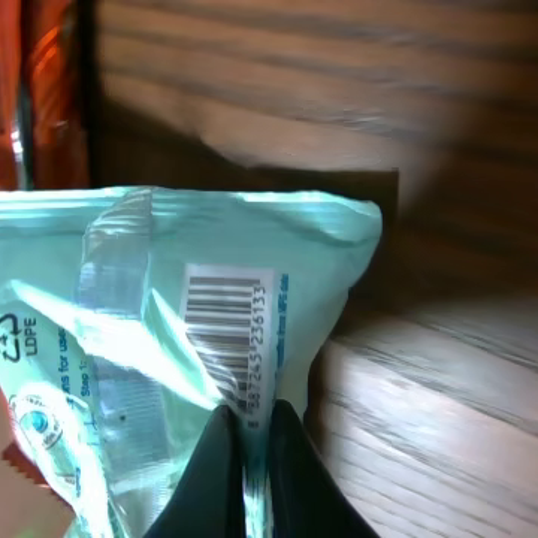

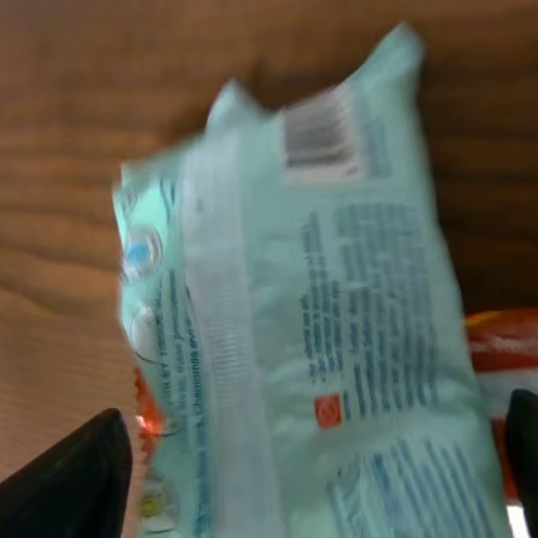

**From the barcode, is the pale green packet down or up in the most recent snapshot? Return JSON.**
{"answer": "down"}

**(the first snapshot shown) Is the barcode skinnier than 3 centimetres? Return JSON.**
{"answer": true}

